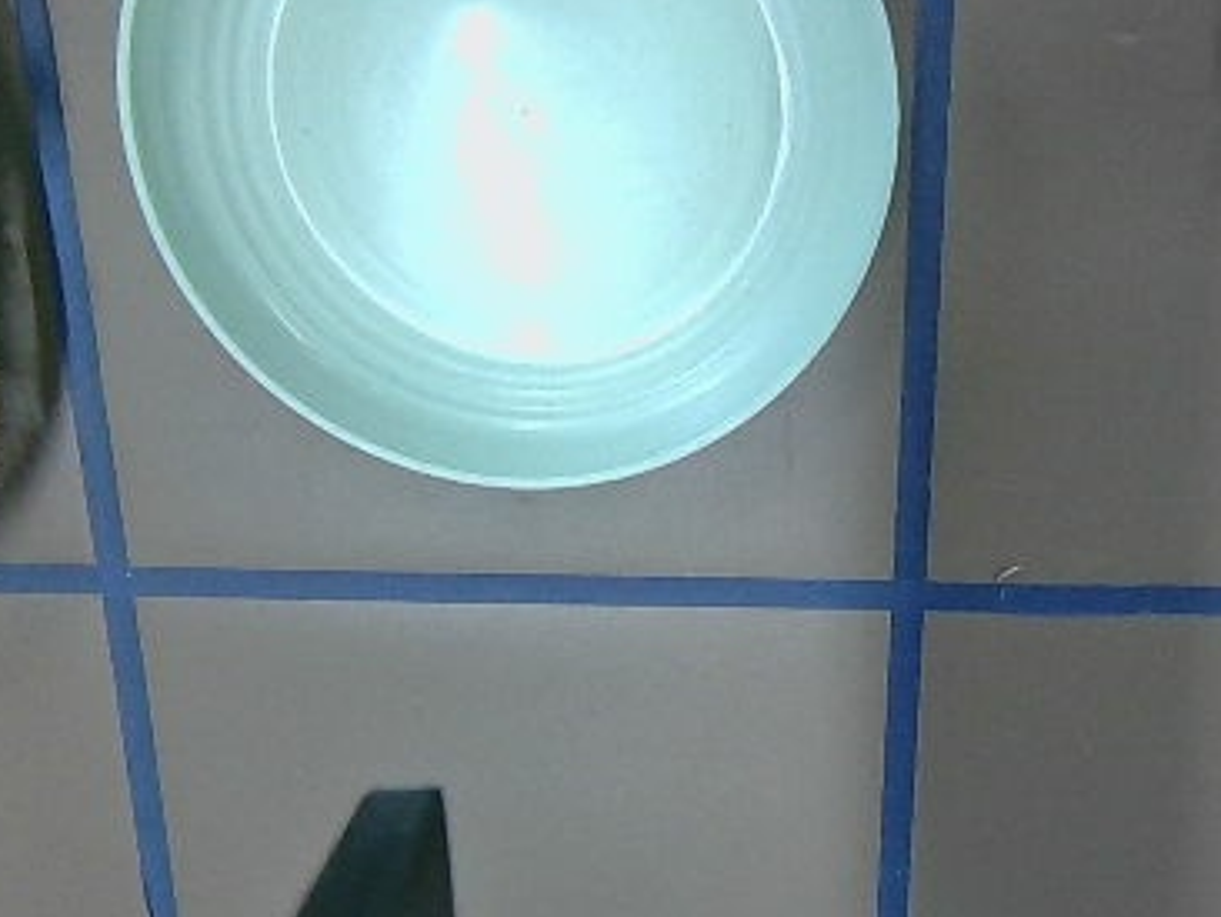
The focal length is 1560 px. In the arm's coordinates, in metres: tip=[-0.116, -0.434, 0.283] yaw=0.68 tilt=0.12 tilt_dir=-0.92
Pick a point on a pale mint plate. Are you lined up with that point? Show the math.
Pale mint plate: at (505, 61)
Where the gripper would land: (870, 262)
Gap right in the picture ≈ -0.095 m
Gap up in the picture ≈ 0.051 m
Picture right, in the arm's axes = (cos(yaw), sin(yaw)) = (cos(0.68), sin(0.68)) = (0.778, 0.629)
Picture up, in the arm's axes = (-sin(yaw), cos(yaw)) = (-0.629, 0.778)
Move = gap right · picture right + gap up · picture up = -0.095 · (0.778, 0.629) + 0.051 · (-0.629, 0.778) = (-0.106, -0.020) m
Goal = tip + move = (-0.116, -0.434) + (-0.106, -0.020) = (-0.222, -0.454) m
Length of the move = √((-0.106)² + (-0.020)²) = 0.108 m
Lined up (within 0.02 m)? 0.108 ≥ 0.02, so no
